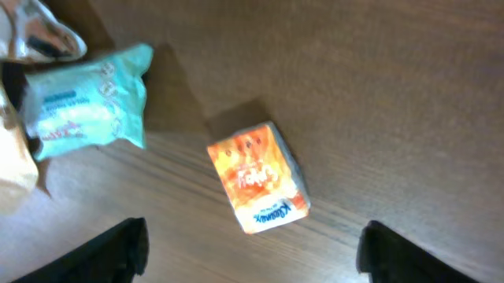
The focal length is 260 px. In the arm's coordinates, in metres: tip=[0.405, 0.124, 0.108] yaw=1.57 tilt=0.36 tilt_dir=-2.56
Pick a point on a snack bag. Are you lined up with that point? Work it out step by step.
Snack bag: pixel (257, 170)
Where the gripper would land: (275, 175)
Error right in the picture ≈ -0.012 m
Error up in the picture ≈ 0.003 m
Picture right, in the arm's axes = (cos(yaw), sin(yaw)) = (cos(1.57), sin(1.57)) = (0.001, 1.000)
Picture up, in the arm's axes = (-sin(yaw), cos(yaw)) = (-1.000, 0.001)
Move = error right · picture right + error up · picture up = -0.012 · (0.001, 1.000) + 0.003 · (-1.000, 0.001) = (-0.003, -0.012) m
Goal = tip + move = (0.405, 0.124) + (-0.003, -0.012) = (0.402, 0.112) m
Distance to move = √((-0.003)² + (-0.012)²) = 0.012 m
Lined up (within 0.02 m)? 0.012 < 0.02, so yes
